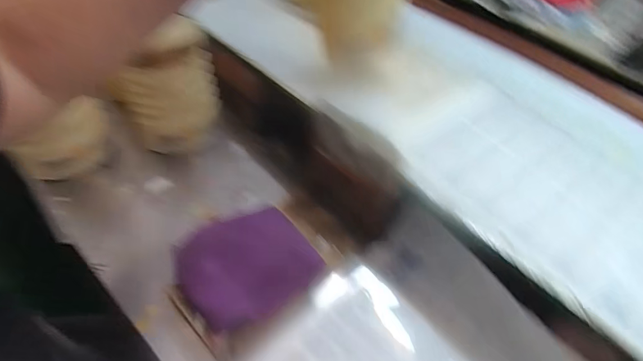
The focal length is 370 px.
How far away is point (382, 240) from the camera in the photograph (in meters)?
0.470

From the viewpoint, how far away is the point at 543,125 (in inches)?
18.50

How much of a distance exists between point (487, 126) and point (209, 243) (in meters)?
0.355

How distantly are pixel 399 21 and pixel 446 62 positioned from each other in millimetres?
93

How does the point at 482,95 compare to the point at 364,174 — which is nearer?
the point at 364,174

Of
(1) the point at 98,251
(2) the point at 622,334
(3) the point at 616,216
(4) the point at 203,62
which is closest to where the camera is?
(2) the point at 622,334

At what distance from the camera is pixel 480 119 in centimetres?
46.8

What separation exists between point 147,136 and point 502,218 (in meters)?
0.462

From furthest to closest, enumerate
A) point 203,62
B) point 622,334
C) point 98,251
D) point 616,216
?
point 203,62
point 98,251
point 616,216
point 622,334

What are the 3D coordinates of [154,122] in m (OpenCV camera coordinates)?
(-0.222, -0.077, 0.501)

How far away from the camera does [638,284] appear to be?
34.3 cm

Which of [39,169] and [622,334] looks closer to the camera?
[622,334]

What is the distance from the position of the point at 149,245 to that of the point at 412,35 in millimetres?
461

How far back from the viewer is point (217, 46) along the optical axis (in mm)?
512

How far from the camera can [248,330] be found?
0.377 meters

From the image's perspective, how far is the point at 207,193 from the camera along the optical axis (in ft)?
1.689

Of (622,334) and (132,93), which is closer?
(622,334)

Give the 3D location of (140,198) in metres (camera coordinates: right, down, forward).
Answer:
(-0.242, 0.024, 0.501)

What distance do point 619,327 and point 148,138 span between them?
572mm

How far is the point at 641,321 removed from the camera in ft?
1.063

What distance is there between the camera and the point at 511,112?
0.474 meters

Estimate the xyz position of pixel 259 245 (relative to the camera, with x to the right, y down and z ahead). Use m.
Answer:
(-0.067, 0.071, 0.406)

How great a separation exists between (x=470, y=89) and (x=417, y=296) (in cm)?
27.6
